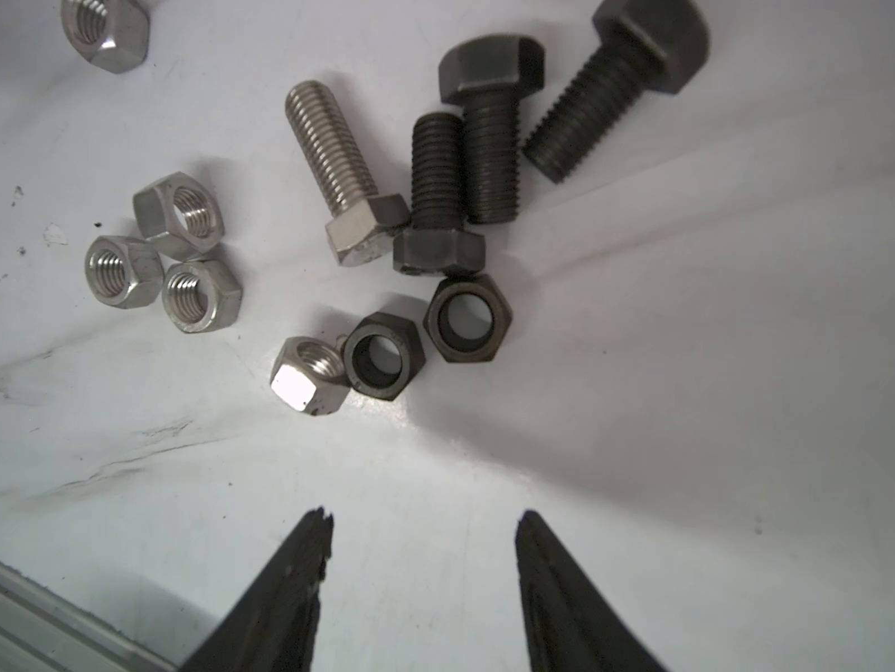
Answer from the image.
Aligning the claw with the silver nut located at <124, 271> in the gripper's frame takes 10.5cm left and 4.0cm up.
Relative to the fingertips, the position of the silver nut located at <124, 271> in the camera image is higher.
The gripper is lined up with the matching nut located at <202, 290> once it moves 7.8cm left and 3.4cm up.
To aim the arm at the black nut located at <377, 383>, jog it 1.2cm left and 1.6cm up.
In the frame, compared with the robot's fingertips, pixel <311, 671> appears lower.
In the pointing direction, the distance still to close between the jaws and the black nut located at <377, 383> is 3.6cm.
